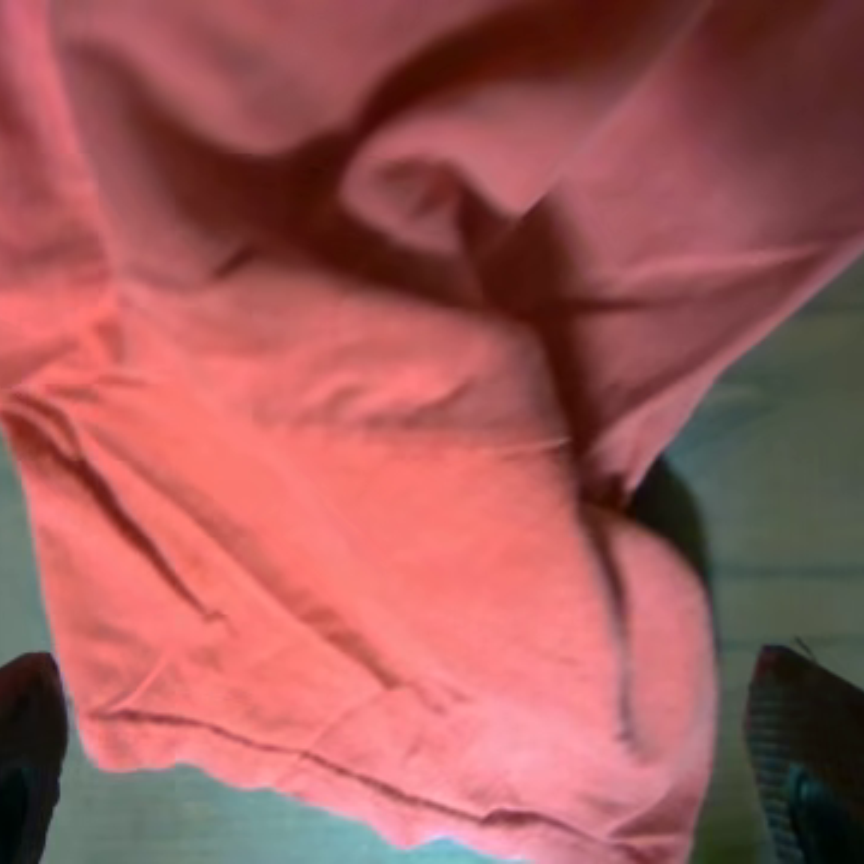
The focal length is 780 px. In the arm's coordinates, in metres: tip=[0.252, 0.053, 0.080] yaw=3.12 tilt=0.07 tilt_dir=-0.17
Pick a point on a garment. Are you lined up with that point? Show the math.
Garment: at (339, 262)
Going straight down, the gripper lands at: (424, 471)
Error right in the image ≈ -0.016 m
Error up in the image ≈ 0.040 m
Image right, in the arm's axes = (cos(yaw), sin(yaw)) = (cos(3.12), sin(3.12)) = (-1.000, 0.022)
Image up, in the arm's axes = (-sin(yaw), cos(yaw)) = (-0.022, -1.000)
Move = error right × image right + error up × image up = -0.016 × (-1.000, 0.022) + 0.040 × (-0.022, -1.000) = (0.015, -0.040) m
New position = tip + move = (0.252, 0.053) + (0.015, -0.040) = (0.267, 0.013) m
Length of the move = √(0.015² + (-0.040)²) = 0.043 m
Lined up (within 0.02 m)? 0.043 ≥ 0.02, so no
